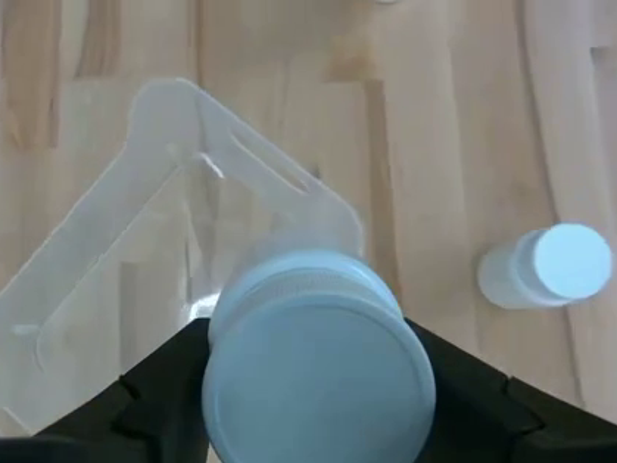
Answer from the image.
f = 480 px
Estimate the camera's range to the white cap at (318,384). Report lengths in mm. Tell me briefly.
The white cap at (318,384) has a depth from the camera of 82 millimeters.
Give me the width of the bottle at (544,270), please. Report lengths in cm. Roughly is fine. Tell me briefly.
The span of the bottle at (544,270) from edge to edge is 4 centimeters.
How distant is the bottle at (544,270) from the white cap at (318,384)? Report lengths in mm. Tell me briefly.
The white cap at (318,384) and the bottle at (544,270) sit about 190 millimeters from each other.
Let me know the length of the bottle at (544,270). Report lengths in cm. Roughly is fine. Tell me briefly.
The object referred to as the bottle at (544,270) is roughly 7 centimeters long.
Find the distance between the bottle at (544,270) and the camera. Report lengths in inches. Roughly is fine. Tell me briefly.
From where the picture was taken, the bottle at (544,270) is about 9 inches away.
